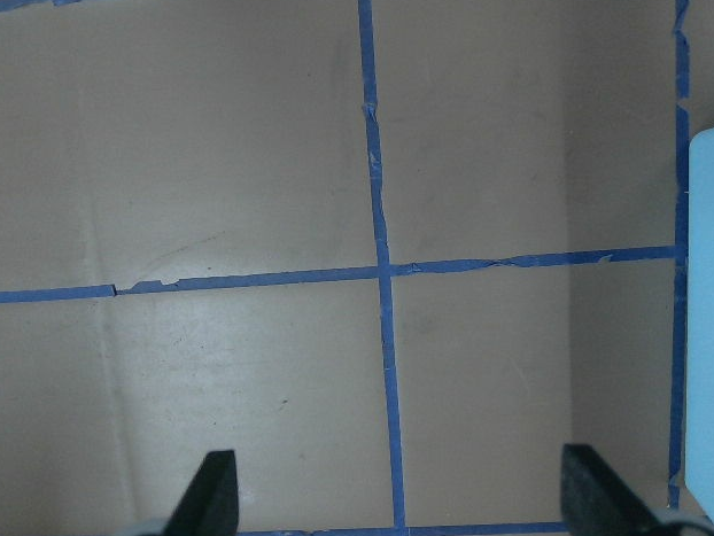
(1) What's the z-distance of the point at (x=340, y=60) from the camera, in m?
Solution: 0.416
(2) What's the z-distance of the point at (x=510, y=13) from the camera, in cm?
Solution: 40.2
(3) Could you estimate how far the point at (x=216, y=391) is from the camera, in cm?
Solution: 46.8
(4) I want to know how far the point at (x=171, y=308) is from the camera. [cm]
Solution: 45.8
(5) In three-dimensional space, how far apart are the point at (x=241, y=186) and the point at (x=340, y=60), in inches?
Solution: 5.0
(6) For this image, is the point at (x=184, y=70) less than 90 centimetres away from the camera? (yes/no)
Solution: yes
